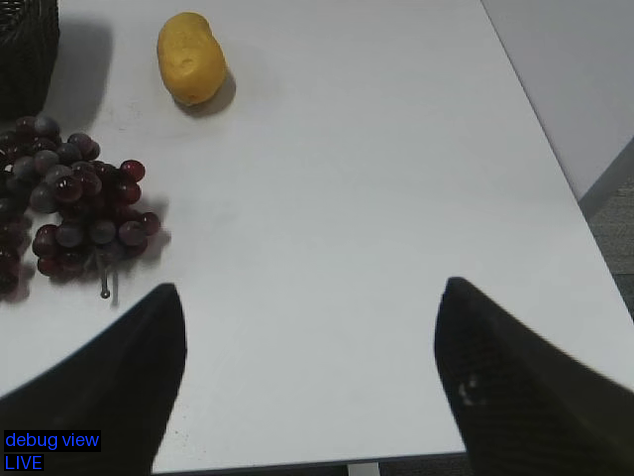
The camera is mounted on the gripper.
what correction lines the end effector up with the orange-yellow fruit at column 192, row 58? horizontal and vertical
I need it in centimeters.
Move 9.8 centimetres to the left and 2.6 centimetres up to align with the orange-yellow fruit at column 192, row 58.
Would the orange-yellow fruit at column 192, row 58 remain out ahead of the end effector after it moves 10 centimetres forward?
yep
